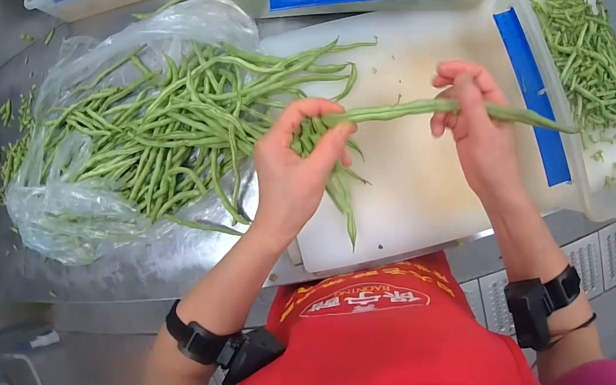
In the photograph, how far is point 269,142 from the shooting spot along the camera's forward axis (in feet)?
0.910

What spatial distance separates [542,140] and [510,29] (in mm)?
150

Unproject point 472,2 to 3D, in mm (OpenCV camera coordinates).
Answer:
(231, -269, 418)

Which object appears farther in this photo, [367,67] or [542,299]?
[367,67]

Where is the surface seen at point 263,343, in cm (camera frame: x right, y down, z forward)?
(-4.4, 14.1, 30.9)

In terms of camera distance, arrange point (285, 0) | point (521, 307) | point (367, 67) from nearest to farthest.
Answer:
point (521, 307) → point (285, 0) → point (367, 67)

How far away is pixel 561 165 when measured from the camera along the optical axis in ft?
1.152

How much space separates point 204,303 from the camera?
304 millimetres

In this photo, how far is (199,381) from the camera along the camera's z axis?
315mm

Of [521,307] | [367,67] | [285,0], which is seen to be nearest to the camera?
[521,307]

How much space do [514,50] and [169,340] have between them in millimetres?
510

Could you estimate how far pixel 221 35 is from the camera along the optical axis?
452 mm

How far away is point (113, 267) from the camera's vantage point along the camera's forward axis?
57.3 centimetres

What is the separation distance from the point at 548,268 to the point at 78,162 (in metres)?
0.696

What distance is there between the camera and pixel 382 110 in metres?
0.299

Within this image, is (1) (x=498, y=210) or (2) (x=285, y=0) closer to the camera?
(1) (x=498, y=210)

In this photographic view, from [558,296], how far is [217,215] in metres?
0.461

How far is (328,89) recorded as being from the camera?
48.0 cm

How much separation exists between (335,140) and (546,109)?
0.288m

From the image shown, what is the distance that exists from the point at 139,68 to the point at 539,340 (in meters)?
0.693

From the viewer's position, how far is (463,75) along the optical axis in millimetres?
258

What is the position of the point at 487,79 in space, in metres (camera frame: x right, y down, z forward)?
(0.155, -0.097, 0.271)
